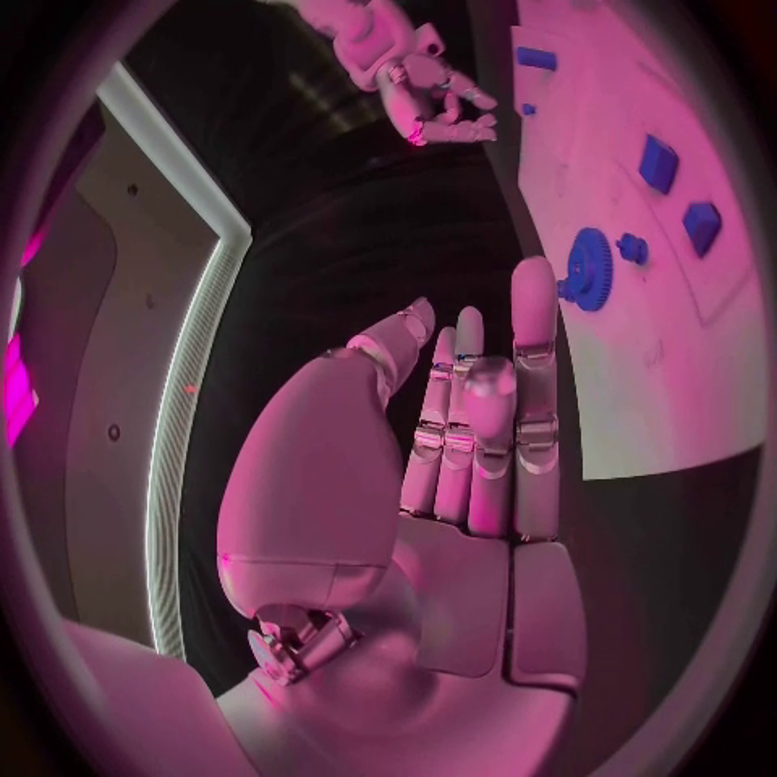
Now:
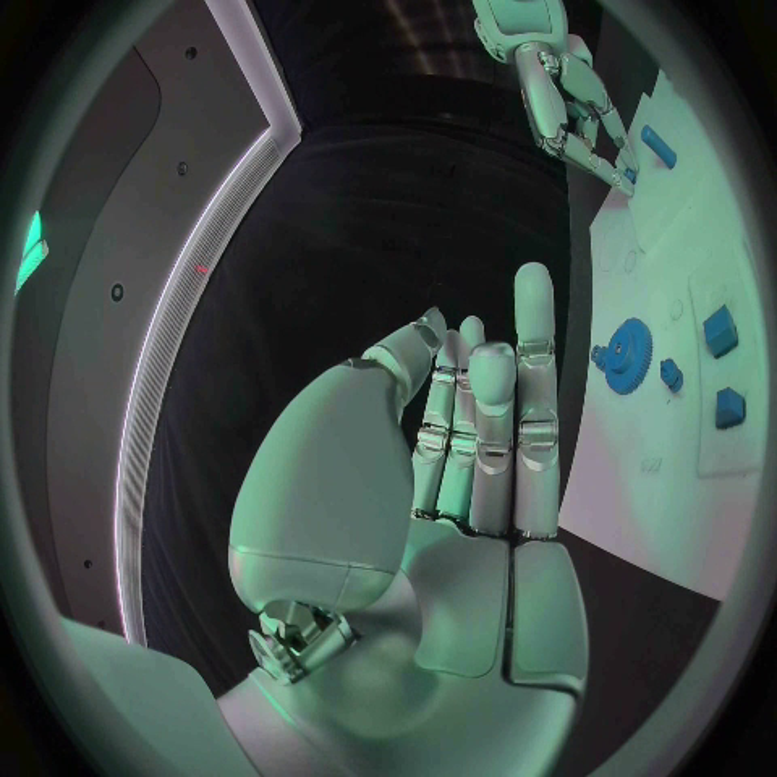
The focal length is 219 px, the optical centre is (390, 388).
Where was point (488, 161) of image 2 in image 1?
[420, 182]
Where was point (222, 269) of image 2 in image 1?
[209, 383]
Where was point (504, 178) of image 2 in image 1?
[439, 190]
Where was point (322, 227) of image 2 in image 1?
[290, 310]
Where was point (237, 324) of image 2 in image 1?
[233, 430]
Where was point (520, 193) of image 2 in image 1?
[457, 195]
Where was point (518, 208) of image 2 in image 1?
[459, 209]
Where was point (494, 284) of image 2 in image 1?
[458, 288]
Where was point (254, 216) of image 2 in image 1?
[227, 323]
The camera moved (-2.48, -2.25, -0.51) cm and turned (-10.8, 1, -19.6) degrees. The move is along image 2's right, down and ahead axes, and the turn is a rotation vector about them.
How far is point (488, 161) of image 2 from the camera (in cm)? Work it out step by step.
Match in image 1: (420, 182)
Lens distortion: too large to triangulate
Depth: about 63.7 cm
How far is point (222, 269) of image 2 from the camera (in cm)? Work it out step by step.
Match in image 1: (209, 383)
Lens distortion: too large to triangulate
Depth: about 94.4 cm
